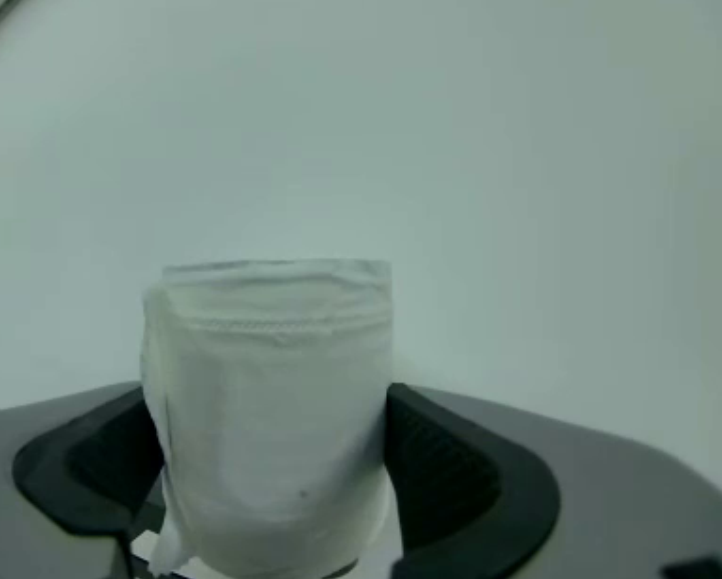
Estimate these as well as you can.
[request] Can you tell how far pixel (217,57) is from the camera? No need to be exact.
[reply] About 203 millimeters
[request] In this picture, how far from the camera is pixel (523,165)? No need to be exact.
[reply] About 198 millimeters
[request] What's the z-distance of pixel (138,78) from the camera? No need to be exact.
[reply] About 203 millimeters
